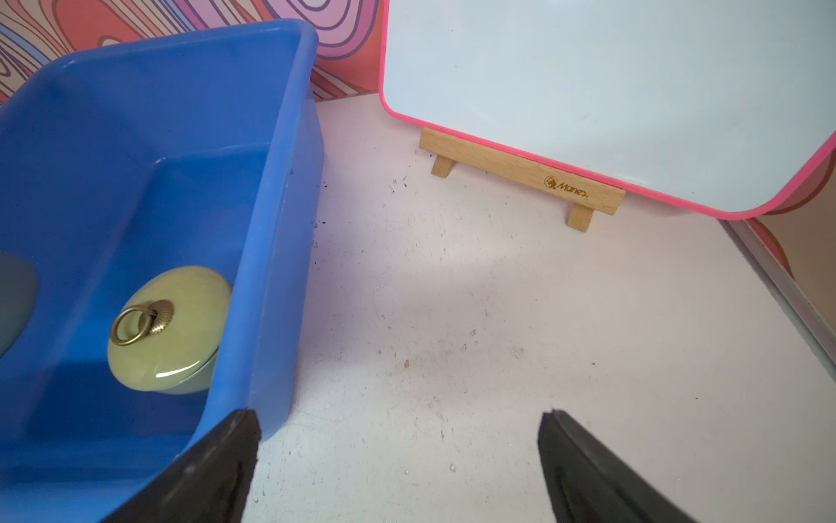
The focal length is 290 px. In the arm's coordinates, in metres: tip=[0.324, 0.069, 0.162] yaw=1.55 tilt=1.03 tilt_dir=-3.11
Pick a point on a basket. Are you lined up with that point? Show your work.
Basket: pixel (281, 203)
Going straight down, the gripper lands at: (424, 445)
Error right in the image ≈ -0.086 m
Error up in the image ≈ 0.125 m
Image right, in the arm's axes = (cos(yaw), sin(yaw)) = (cos(1.55), sin(1.55)) = (0.021, 1.000)
Image up, in the arm's axes = (-sin(yaw), cos(yaw)) = (-1.000, 0.021)
Move = error right × image right + error up × image up = -0.086 × (0.021, 1.000) + 0.125 × (-1.000, 0.021) = (-0.127, -0.083) m
Target = tip + move = (0.324, 0.069) + (-0.127, -0.083) = (0.197, -0.014) m
Length of the move = √((-0.127)² + (-0.083)²) = 0.152 m
Lined up (within 0.02 m)? 0.152 ≥ 0.02, so no
